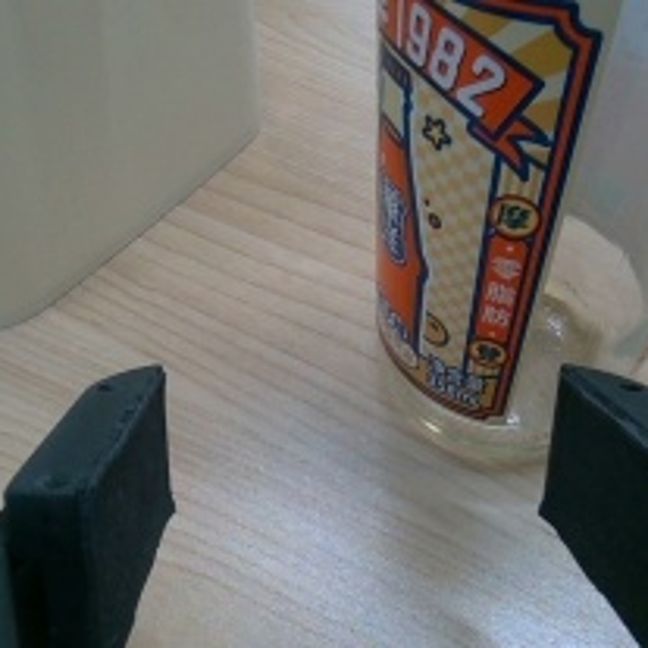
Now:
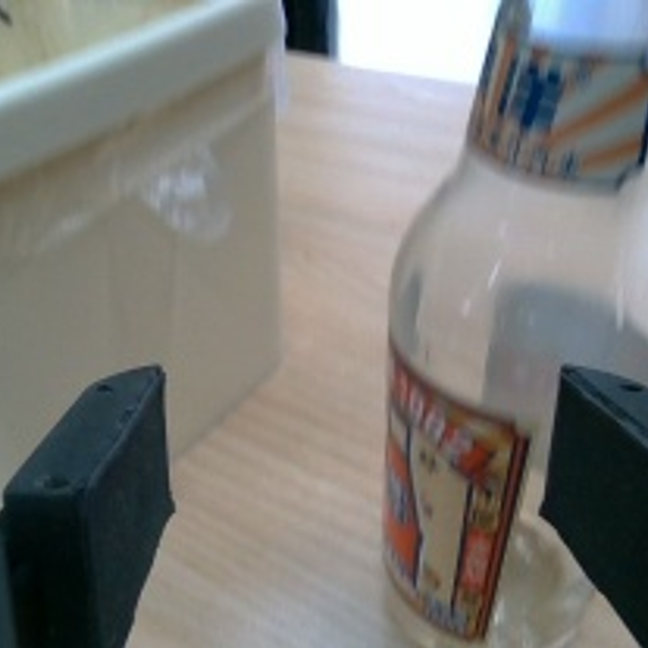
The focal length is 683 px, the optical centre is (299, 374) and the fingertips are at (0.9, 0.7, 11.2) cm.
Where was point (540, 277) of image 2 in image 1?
out of view
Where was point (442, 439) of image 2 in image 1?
[459, 79]
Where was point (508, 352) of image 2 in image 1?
out of view
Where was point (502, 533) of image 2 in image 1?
[539, 241]
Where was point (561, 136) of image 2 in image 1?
out of view
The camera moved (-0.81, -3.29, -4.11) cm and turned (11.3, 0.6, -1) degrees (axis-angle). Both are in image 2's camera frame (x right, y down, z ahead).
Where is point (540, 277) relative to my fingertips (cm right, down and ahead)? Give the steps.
Match in image 1: out of view, so can't triangulate
Depth by eye ≈ 11.3 cm
Right of the camera = (x − centre x) × depth ÷ focal length = (540 − 299) × 11.3 ÷ 683 = 4.0 cm
Down from the camera = (y − centre y) × depth ÷ focal length = (277 − 374) × 11.3 ÷ 683 = -1.6 cm
From the fingertips = (right, down, depth) − fingertips = (4.0, -1.6, 11.3) − (0.9, 0.7, 11.2) = (3.1, -2.3, 0.1) cm
Is that point where the fingertips would close? no
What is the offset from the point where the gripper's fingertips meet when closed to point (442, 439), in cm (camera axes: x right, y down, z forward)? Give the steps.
Match in image 1: (459, 79)
Lens distortion: small
With the camera's turn undone = (459, 79) rotated by (-11.3, -0.6, 1) degrees = (446, 231)
Disparity in y = 231 − 439 = -208 px
Pixels from centre = 231 − 374 = -143 px
Depth = (focal length × move down − pixels from centre × move ahead) ÷ disparity = (683 × (-3.29) − (-143) × (-4.11)) ÷ (-208) = (-2247.07 − 587.73) ÷ (-208) = -2834.8 ÷ (-208) = 13.6 cm
Right of the camera = (x − centre x) × depth ÷ focal length = (442 − 299) × 13.6 ÷ 683 = 2.8 cm
Down from the camera = (y − centre y) × depth ÷ focal length = (439 − 374) × 13.6 ÷ 683 = 1.3 cm
From the fingertips = (right, down, depth) − fingertips = (2.8, 1.3, 13.6) − (0.9, 0.7, 11.2) = (1.9, 0.6, 2.4) cm
Is that point where the fingertips would close? no
